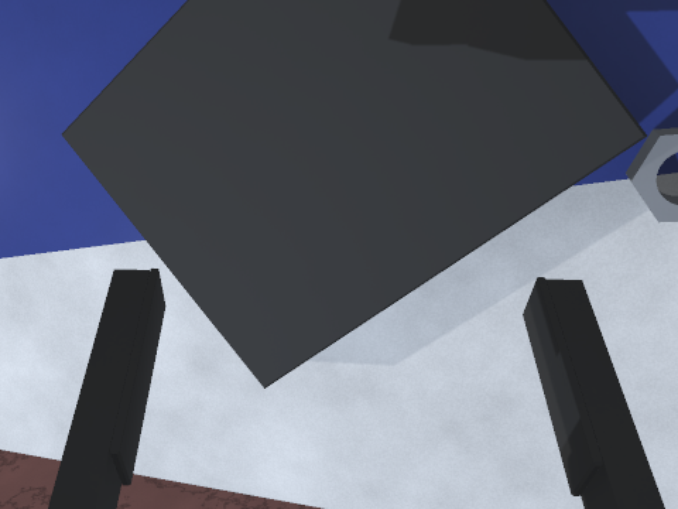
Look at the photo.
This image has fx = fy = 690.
Operator: The box at pixel x=341, y=151 — depth? Give it in m. Reply in plain English.
Robot: The distance from the camera to the box at pixel x=341, y=151 is 0.218 m.
Operator: Compute the depth of the spot at x=325, y=300 in camera coordinates. Give it in m. Reply in plain English.
Robot: The depth of the spot at x=325, y=300 is 0.235 m.
Operator: At what distance from the camera does the spot at x=434, y=197 appear? Give it in m. Reply in plain English.
Robot: Measured from the camera, the spot at x=434, y=197 is 0.215 m away.
Operator: When you look at this photo, can you tell me which of the two, the spot at x=260, y=250 or the spot at x=86, y=185, is positioned farther away from the camera that took it? Reply in plain English.
Robot: As for the spot at x=260, y=250 and the spot at x=86, y=185, the farther away is the spot at x=86, y=185.
Operator: Depth to the spot at x=150, y=468, please. Give it in m. Reply in plain English.
Robot: The camera is separated from the spot at x=150, y=468 by 0.309 m.
Operator: Please tell me the depth of the spot at x=379, y=409 as seen from the camera. Give it in m. Reply in plain English.
Robot: The depth of the spot at x=379, y=409 is 0.271 m.
Operator: What's the z-distance of the spot at x=425, y=71 from the camera? Give it in m. Reply in plain English.
Robot: Measured from the camera, the spot at x=425, y=71 is 0.205 m away.
